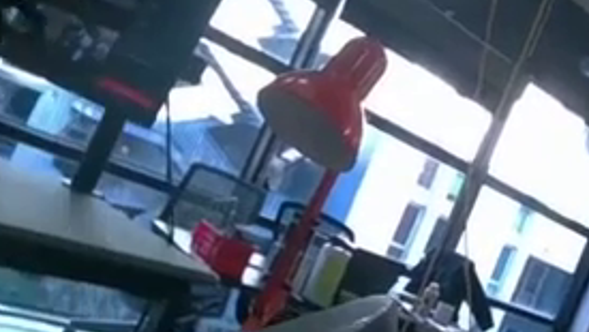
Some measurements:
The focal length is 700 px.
between the surface at (234, 140) and the surface at (99, 208) which is further from camera -> the surface at (234, 140)
What's the camera depth reading for the surface at (444, 88)? -> 4.40 meters
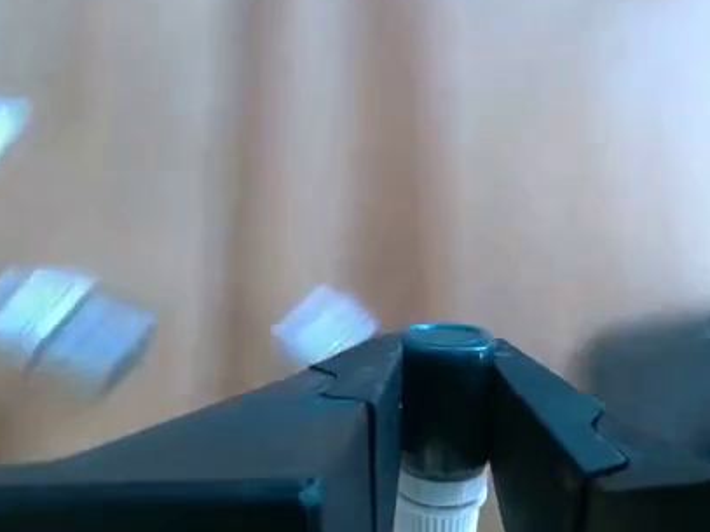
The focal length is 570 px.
between the surface at (395, 410) and the surface at (592, 201) which is further from camera -> the surface at (592, 201)
What's the camera depth reading for the surface at (428, 89)? -> 0.23 meters
